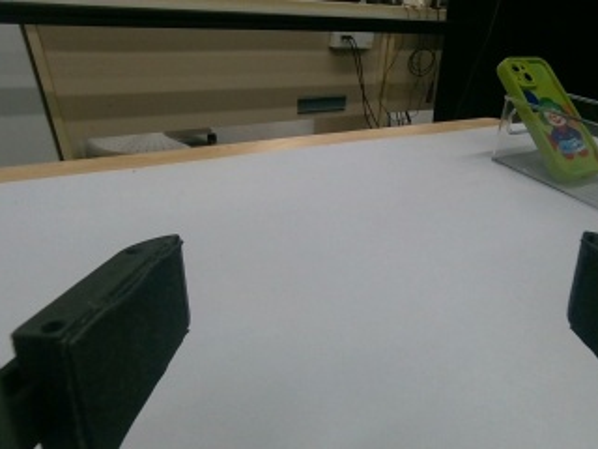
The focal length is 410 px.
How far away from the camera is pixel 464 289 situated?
25.0 centimetres

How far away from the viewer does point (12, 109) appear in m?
1.22

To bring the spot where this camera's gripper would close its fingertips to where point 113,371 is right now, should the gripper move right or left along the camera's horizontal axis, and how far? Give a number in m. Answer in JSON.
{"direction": "left", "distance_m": 0.050}

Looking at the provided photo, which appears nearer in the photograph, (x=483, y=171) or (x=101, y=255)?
(x=101, y=255)

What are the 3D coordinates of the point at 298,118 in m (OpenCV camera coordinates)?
(0.000, -0.417, 1.608)

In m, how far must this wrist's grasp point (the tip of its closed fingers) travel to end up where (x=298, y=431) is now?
0.10

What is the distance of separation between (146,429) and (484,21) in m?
1.50

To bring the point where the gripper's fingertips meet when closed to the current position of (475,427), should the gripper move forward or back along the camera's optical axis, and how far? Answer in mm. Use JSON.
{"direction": "forward", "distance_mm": 56}

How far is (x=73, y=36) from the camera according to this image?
1210 mm

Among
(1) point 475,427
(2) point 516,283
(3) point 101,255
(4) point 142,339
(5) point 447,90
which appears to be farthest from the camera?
(5) point 447,90

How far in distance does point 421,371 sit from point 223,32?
4.536 ft

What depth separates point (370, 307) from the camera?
235 mm

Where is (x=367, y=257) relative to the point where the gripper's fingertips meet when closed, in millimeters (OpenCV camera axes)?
(28, 15, 169)

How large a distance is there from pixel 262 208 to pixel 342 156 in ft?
0.49

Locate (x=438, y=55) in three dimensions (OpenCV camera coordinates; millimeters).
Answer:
(602, -731, 1700)

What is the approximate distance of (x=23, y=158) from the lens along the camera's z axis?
1290 millimetres

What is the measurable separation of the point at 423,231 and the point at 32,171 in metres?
0.40

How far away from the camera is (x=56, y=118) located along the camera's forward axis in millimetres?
1289

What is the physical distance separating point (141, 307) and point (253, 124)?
5.026ft

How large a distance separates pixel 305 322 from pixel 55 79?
1.33 meters

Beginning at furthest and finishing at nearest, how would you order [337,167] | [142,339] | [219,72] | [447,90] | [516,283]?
[447,90]
[219,72]
[337,167]
[516,283]
[142,339]

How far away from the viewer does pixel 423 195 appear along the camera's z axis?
0.37 m

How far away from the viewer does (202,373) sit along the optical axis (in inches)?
7.70

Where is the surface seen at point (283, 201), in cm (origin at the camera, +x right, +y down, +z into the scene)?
(-1.3, -2.0, 35.2)

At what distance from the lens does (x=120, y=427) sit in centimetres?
7.0

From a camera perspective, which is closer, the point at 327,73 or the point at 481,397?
the point at 481,397

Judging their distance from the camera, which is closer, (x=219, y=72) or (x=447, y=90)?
(x=219, y=72)
